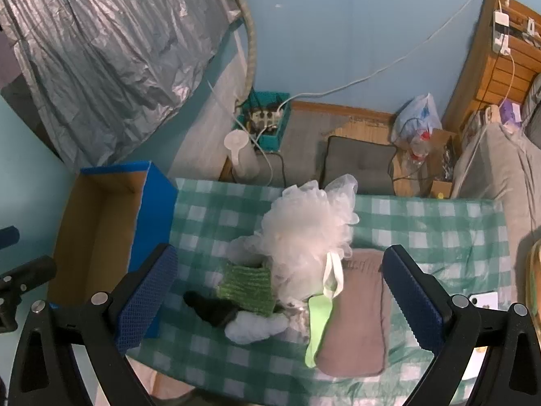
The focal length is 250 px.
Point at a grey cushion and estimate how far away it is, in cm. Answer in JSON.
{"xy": [359, 161], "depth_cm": 99.3}
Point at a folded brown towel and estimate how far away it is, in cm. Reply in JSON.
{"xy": [357, 320], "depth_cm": 29.9}
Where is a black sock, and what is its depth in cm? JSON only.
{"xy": [210, 309], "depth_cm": 33.4}
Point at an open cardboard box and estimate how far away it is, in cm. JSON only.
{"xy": [99, 222], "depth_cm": 48.0}
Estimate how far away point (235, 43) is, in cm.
120.1
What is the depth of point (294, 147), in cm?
139.7
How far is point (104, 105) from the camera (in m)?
0.50
